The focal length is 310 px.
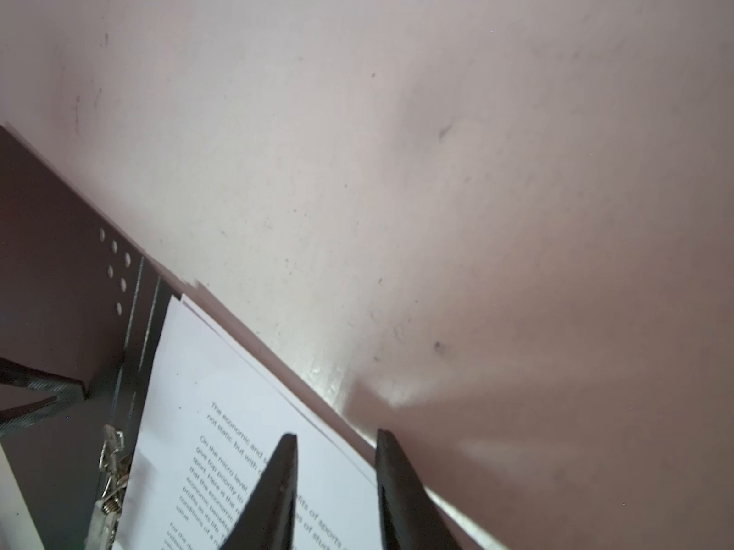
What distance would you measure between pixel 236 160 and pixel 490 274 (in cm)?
10.1

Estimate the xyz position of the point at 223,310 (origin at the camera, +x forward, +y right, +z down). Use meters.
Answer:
(0.129, -0.063, 0.014)

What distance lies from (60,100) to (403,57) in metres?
0.239

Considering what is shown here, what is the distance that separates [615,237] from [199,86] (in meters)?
0.152

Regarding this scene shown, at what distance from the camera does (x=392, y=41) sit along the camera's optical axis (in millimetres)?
91

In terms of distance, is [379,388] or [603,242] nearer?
[603,242]

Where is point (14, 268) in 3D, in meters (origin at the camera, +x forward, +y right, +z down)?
(0.241, -0.314, -0.006)

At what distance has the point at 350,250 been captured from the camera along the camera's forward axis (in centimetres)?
10.1

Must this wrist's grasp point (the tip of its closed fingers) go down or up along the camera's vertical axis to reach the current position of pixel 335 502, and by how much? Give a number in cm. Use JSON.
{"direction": "down", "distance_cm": 2.6}

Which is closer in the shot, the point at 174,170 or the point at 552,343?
the point at 552,343

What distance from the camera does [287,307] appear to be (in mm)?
114

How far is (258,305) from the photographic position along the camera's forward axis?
120 mm

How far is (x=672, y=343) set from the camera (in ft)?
0.237

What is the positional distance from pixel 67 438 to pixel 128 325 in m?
0.141

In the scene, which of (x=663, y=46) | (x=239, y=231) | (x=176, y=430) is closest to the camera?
(x=663, y=46)

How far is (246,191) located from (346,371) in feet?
0.246

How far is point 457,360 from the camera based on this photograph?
91 millimetres

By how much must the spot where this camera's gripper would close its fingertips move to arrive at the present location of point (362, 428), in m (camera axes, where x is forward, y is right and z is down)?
(0.011, 0.009, -0.002)

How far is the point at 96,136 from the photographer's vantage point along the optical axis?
0.166 m

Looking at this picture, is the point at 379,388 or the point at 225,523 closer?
the point at 379,388

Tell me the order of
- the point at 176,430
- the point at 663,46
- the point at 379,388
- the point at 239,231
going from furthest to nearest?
the point at 176,430 → the point at 239,231 → the point at 379,388 → the point at 663,46

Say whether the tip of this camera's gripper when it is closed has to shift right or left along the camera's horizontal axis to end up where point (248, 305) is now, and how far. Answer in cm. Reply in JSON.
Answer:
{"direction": "left", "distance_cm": 3.8}

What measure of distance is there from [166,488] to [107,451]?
0.190 ft

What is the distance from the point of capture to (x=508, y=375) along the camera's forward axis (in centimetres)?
8.6

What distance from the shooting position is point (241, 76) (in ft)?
0.377

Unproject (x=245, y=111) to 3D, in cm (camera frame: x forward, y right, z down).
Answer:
(11.5, -4.8, -6.0)

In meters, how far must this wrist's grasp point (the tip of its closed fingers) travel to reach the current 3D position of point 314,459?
0.025
